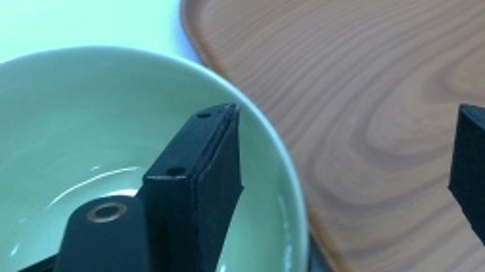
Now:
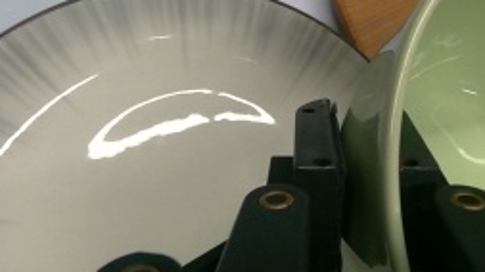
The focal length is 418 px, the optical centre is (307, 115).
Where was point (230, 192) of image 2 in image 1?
hidden
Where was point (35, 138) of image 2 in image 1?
out of view
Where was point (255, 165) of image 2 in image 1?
hidden
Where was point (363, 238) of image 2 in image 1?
on the gripper
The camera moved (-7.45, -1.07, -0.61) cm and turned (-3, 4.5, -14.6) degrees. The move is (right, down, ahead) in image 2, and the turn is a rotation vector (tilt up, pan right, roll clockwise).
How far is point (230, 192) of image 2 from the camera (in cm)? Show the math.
In image 1: hidden, so can't triangulate
Estimated depth ≈ 16.6 cm
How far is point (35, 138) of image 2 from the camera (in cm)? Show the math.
In image 1: out of view, so can't triangulate
Estimated depth ≈ 14.8 cm
